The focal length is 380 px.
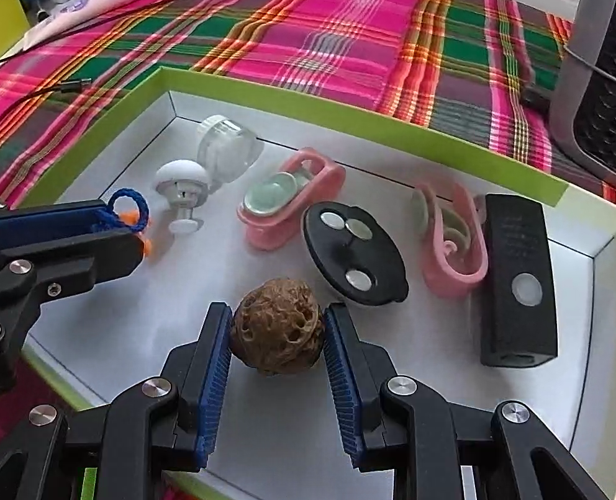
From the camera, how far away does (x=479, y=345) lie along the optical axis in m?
0.130

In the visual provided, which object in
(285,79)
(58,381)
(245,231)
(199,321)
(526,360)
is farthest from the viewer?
(285,79)

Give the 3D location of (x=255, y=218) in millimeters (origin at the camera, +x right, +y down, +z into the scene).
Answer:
(-19, -12, 138)

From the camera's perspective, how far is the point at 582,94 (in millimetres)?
143

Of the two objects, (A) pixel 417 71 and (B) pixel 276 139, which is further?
(A) pixel 417 71

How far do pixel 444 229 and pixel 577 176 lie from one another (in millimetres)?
110

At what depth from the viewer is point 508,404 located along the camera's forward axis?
2.83 inches

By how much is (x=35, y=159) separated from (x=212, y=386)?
202 millimetres

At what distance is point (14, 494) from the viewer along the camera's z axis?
4.5 cm

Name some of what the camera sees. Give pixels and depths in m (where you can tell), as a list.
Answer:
- white knob (182, 184): 0.149 m
- black remote (518, 280): 0.119 m
- brown walnut (277, 330): 0.103 m
- clear jar (227, 144)

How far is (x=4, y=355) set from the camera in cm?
6.6

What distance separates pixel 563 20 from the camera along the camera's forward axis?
299 millimetres

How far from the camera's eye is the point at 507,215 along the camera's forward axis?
13.4 cm

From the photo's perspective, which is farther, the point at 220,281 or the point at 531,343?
the point at 220,281

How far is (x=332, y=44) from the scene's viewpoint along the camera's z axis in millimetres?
238

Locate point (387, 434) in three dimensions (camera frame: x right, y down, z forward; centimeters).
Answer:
(1.7, 3.9, 7.3)

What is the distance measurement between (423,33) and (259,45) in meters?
0.129

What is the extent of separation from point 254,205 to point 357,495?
0.109 meters
